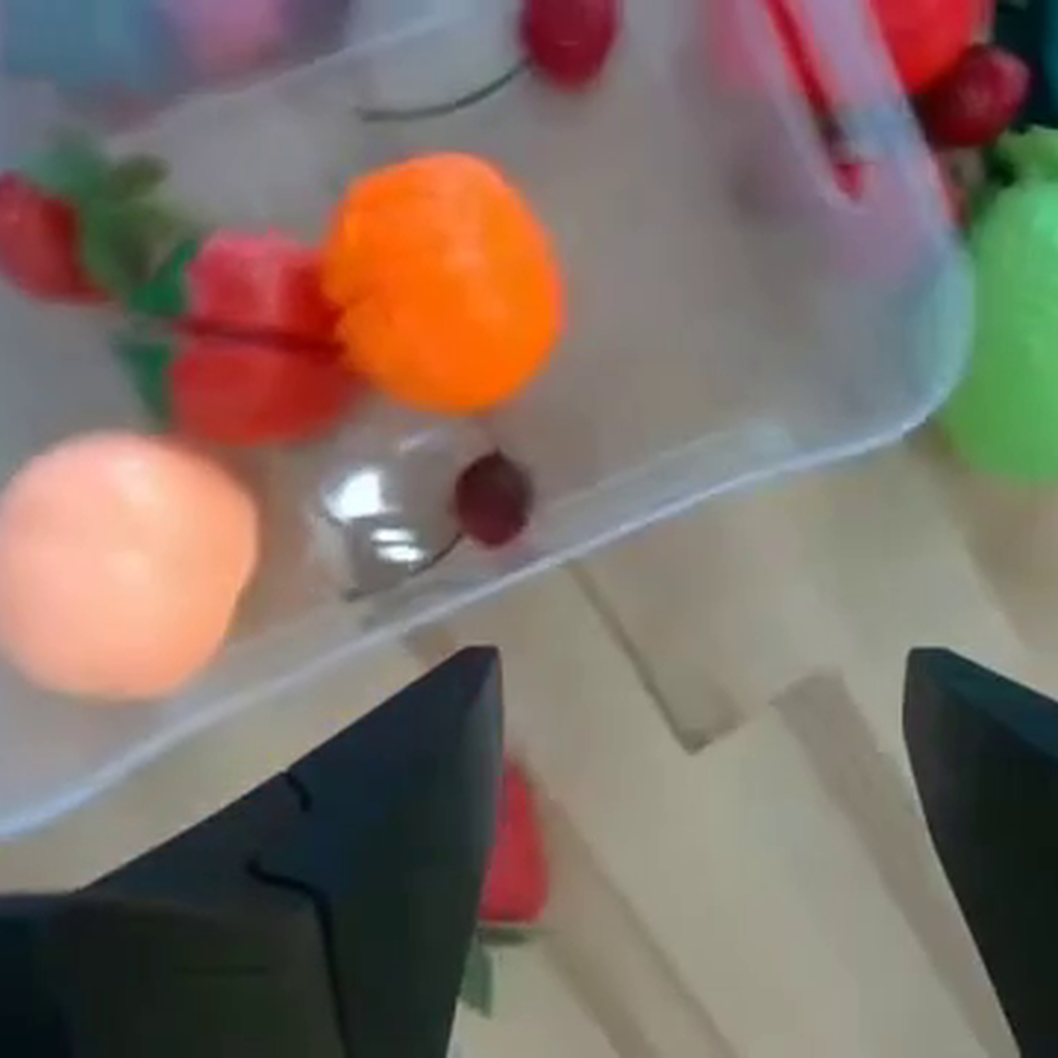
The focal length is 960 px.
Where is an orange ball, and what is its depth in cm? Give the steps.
Pixel: (445, 283)
Edge pixels: (402, 162), (484, 408)
Size in the image = √((484 − 402)² + (408 − 162)²) = 259 px
Actual size ≈ 5.0 cm
Depth = focal length × actual size ÷ size in the image = 960 × 5.0 ÷ 259 = 18.5 cm
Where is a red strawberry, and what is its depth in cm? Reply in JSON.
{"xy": [515, 891], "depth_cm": 21.0}
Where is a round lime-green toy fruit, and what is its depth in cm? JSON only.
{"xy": [1044, 409], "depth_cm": 20.2}
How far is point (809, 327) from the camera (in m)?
0.238
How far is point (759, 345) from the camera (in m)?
0.237
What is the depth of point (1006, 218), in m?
0.208
